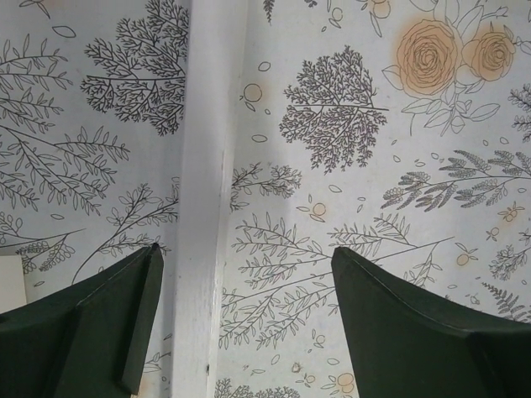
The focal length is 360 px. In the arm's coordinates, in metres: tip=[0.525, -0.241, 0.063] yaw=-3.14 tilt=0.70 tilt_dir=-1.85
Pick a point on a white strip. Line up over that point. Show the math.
White strip: at (219, 17)
Where the gripper would land: (228, 224)
Error right in the image ≈ -0.005 m
Error up in the image ≈ 0.099 m
Image right, in the arm's axes = (cos(yaw), sin(yaw)) = (cos(-3.14), sin(-3.14)) = (-1.000, -0.002)
Image up, in the arm's axes = (-sin(yaw), cos(yaw)) = (0.002, -1.000)
Move = error right * image right + error up * image up = -0.005 * (-1.000, -0.002) + 0.099 * (0.002, -1.000) = (0.005, -0.099) m
New position = tip + move = (0.525, -0.241) + (0.005, -0.099) = (0.530, -0.340) m
Distance to move = sqrt(0.005^2 + (-0.099)^2) = 0.099 m
Lined up before the move (within 0.02 m)? 0.099 >= 0.02, so no
